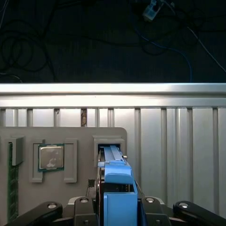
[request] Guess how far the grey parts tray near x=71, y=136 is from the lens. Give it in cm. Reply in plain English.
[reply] The camera sees the grey parts tray near x=71, y=136 at a depth of 26.3 centimeters.
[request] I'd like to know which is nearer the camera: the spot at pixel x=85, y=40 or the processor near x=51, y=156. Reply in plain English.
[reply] Of the processor near x=51, y=156 and the spot at pixel x=85, y=40, the one nearer the lens is the processor near x=51, y=156.
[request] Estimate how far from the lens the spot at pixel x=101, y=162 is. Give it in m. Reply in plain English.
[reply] The camera is separated from the spot at pixel x=101, y=162 by 0.147 meters.
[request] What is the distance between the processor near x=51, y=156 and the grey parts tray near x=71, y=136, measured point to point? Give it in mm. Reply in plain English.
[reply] The distance from the processor near x=51, y=156 to the grey parts tray near x=71, y=136 is 39 millimeters.
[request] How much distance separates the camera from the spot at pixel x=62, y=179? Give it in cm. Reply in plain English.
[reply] Seen from the camera, the spot at pixel x=62, y=179 lies at a depth of 25.9 centimeters.
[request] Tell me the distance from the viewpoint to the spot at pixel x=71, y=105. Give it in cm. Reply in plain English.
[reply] The camera sees the spot at pixel x=71, y=105 at a depth of 27.4 centimeters.
